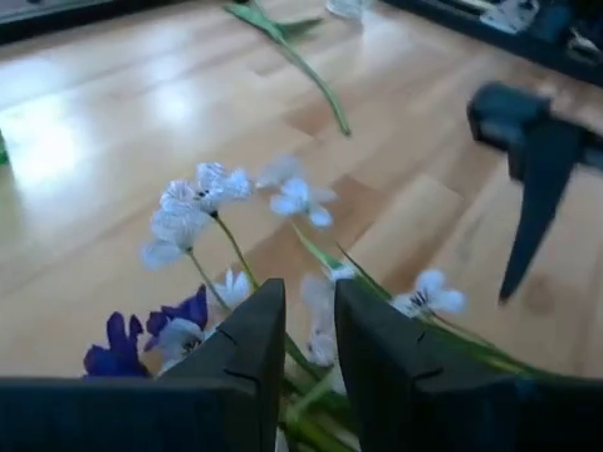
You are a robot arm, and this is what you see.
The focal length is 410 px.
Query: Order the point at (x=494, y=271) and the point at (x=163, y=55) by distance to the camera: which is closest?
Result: the point at (x=494, y=271)
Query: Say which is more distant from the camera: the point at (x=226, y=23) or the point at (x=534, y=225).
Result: the point at (x=226, y=23)
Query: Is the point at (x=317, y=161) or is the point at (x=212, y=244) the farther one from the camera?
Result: the point at (x=317, y=161)
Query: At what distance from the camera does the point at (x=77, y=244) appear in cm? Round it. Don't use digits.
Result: twenty-two centimetres
